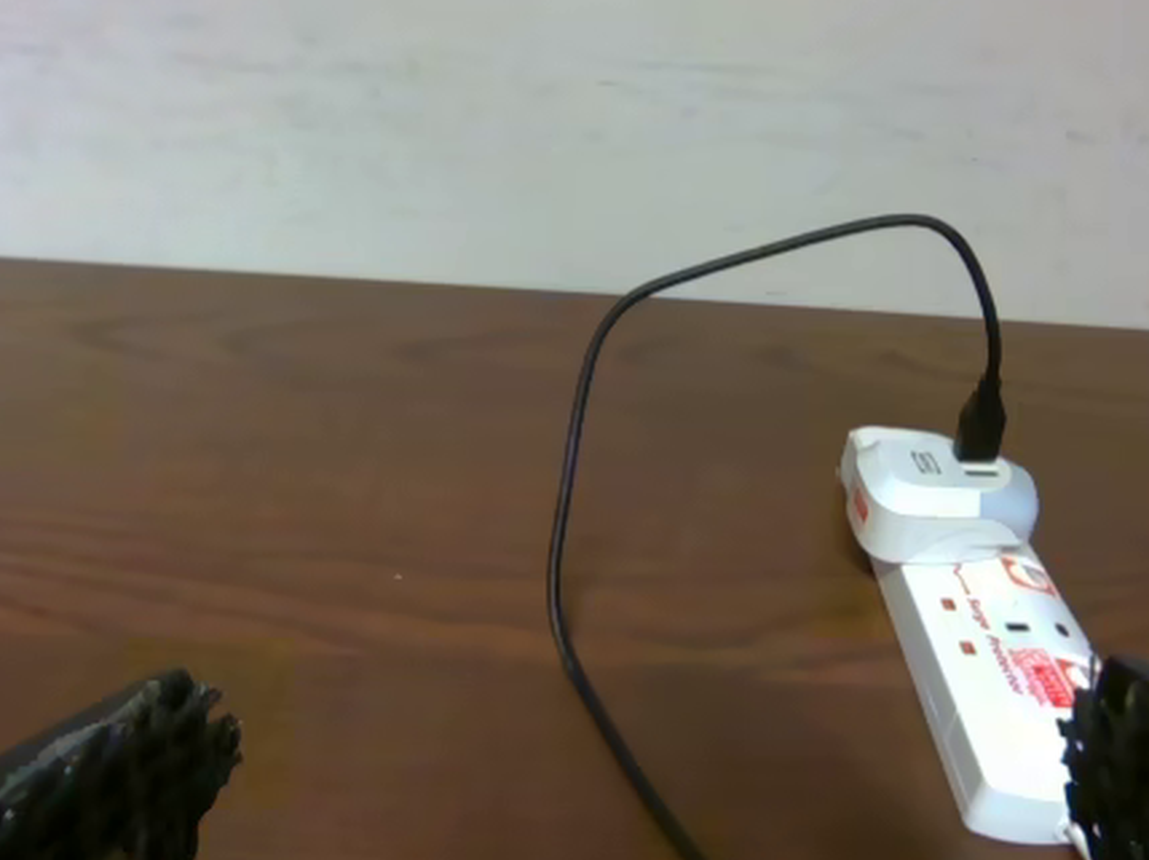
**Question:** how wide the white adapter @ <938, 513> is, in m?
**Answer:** 0.065

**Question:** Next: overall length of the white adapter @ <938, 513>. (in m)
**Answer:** 0.157

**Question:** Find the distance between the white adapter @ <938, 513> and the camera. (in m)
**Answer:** 0.332

